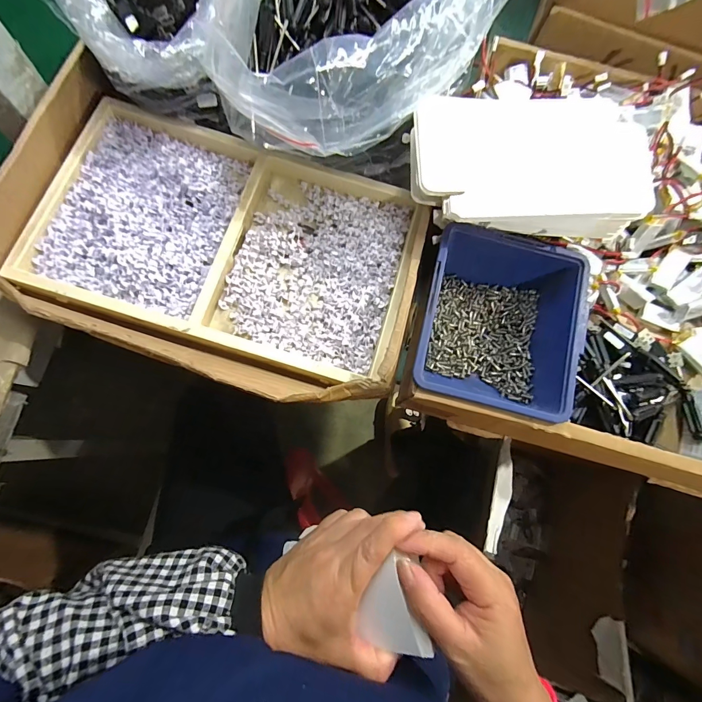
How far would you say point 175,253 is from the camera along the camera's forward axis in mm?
309

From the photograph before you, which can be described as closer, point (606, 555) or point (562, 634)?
point (606, 555)

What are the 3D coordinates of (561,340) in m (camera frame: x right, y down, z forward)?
(0.169, -0.008, 0.291)

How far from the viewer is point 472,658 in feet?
0.689

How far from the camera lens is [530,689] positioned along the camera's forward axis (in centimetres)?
21.7

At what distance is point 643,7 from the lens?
29.7 cm

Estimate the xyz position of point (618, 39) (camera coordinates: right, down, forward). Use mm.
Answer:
(277, -323, 386)

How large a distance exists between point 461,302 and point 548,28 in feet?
1.060

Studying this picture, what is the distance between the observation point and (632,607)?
670 mm

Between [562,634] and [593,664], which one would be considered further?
[562,634]

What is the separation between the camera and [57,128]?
0.299 meters

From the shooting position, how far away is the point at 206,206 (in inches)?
12.95

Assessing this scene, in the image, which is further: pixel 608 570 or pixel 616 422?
pixel 608 570

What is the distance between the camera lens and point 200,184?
0.330 m

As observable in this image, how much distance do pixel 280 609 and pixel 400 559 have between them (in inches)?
3.56

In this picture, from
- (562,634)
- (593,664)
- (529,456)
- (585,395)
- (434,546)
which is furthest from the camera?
(529,456)

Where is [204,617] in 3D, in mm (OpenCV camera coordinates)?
(-97, 175, 223)

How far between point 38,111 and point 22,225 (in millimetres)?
93

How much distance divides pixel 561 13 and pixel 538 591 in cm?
111.3

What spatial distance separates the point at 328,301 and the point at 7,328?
0.933 feet

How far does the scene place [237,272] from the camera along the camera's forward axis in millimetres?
317

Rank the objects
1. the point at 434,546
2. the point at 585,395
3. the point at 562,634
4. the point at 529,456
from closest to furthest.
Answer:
the point at 434,546 → the point at 585,395 → the point at 562,634 → the point at 529,456

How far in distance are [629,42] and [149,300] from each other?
21.40 inches
